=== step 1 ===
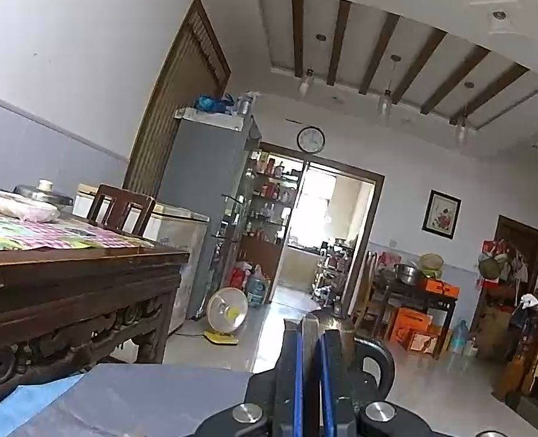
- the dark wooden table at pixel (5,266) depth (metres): 0.35
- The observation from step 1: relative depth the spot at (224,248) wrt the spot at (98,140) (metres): 1.36
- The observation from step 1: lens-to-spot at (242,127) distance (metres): 3.02
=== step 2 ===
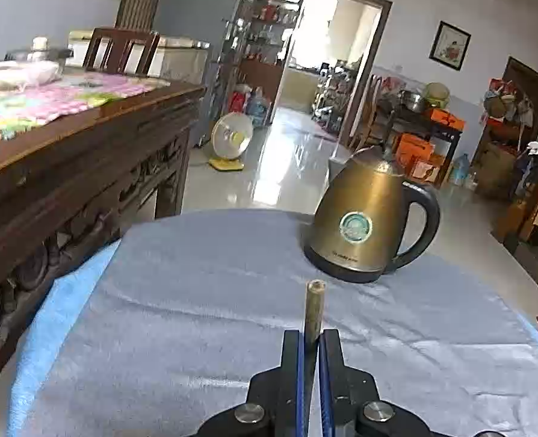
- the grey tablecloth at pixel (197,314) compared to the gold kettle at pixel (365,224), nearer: grey tablecloth
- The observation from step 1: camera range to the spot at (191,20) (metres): 2.65
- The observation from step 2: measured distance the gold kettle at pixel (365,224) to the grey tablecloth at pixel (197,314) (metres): 0.30
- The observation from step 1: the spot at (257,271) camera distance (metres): 4.34
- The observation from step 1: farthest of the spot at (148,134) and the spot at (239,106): spot at (239,106)
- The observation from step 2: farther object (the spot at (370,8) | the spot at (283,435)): spot at (370,8)
